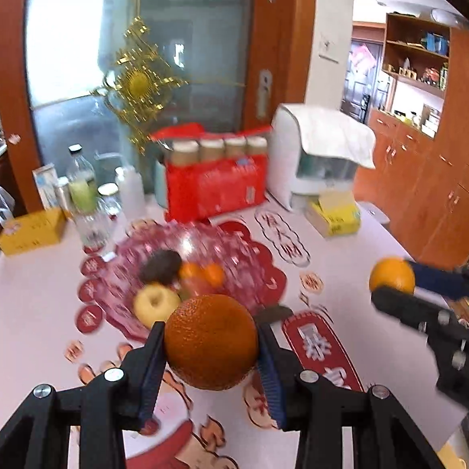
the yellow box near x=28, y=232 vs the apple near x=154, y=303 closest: the apple
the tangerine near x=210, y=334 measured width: 3.9 centimetres
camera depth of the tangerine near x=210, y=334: 9.5 centimetres
